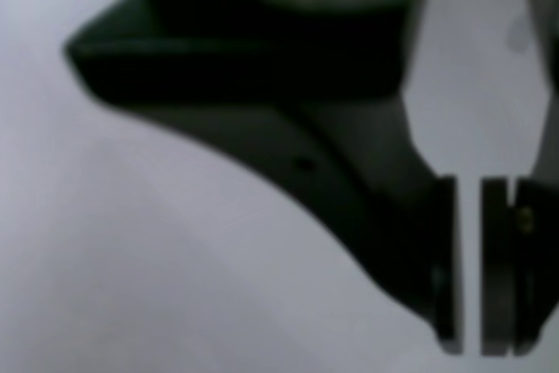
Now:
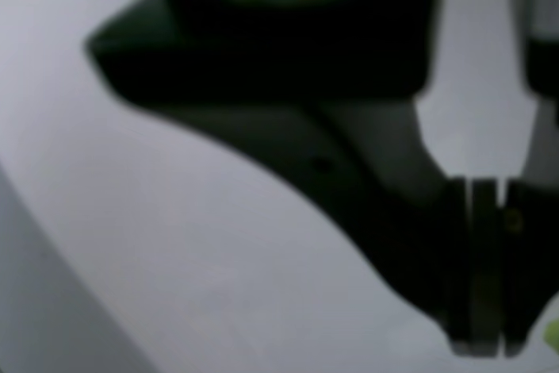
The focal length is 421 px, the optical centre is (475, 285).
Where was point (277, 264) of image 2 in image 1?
out of view
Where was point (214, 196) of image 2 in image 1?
[118, 371]
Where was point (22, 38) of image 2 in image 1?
out of view
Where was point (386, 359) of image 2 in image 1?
out of view
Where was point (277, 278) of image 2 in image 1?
out of view
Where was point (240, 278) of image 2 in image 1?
out of view
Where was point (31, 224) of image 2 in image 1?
out of view
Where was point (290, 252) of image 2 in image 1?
out of view
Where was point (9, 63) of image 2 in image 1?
out of view
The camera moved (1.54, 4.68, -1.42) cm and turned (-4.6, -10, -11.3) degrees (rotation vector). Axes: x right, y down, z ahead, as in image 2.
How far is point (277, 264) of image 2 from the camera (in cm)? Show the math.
Match in image 1: out of view, so can't triangulate
Depth by eye ≈ 27.5 cm
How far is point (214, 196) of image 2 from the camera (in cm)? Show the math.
Match in image 1: (118, 371)
Lens distortion: too large to triangulate
Depth by eye ≈ 26.0 cm
